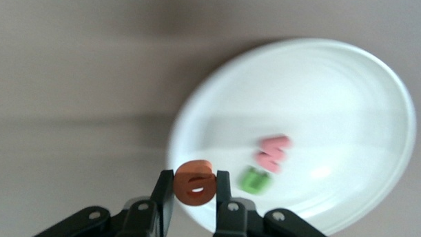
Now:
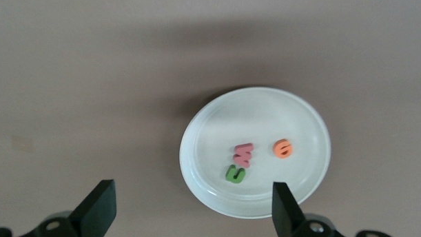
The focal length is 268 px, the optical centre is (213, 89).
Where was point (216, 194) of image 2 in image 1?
hidden
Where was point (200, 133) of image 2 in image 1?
[208, 115]
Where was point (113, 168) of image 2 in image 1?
[52, 166]
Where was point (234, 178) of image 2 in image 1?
[254, 187]
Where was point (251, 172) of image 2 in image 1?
[279, 178]
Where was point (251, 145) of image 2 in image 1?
[287, 137]
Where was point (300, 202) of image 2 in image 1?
[347, 223]
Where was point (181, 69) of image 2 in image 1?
out of view
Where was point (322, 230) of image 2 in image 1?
on the gripper
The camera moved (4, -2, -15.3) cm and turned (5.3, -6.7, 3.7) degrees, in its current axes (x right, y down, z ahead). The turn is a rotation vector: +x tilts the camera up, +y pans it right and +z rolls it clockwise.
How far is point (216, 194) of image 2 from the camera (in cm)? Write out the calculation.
Match in image 1: hidden, so can't triangulate
Depth: about 38.6 cm
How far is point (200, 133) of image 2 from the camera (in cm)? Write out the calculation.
Match in image 1: (208, 115)
Lens distortion: small
Without the rotation = (208, 115) rotated by (-5.3, 6.7, -3.7) degrees = (242, 140)
Shift in x = 242 - 200 = 42 px
Pixels from centre = 242 - 213 = 29 px
Depth = (focal length * move right - pixels from centre * move ahead) / shift = (268 * 4 - 29 * (-15.3)) / 42 = (1072 - (-443.7)) / 42 = 1515.7 / 42 = 36.1 cm
